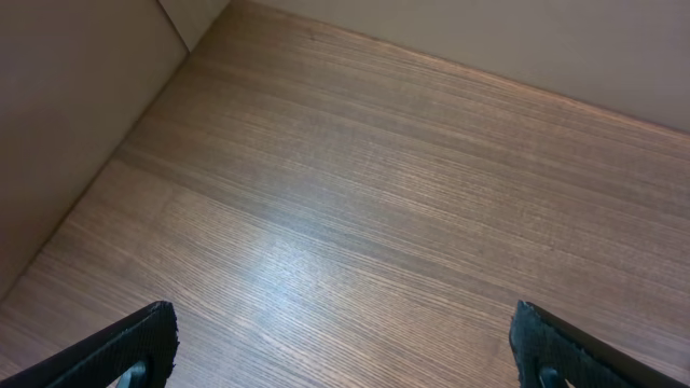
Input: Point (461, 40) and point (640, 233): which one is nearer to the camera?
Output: point (640, 233)
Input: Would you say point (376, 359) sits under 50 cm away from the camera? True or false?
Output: true
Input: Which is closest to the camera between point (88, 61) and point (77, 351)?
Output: point (77, 351)
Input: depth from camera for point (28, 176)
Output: 34.7 cm
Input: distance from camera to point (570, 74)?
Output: 37.3 cm
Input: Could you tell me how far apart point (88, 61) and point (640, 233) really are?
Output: 58.2 cm
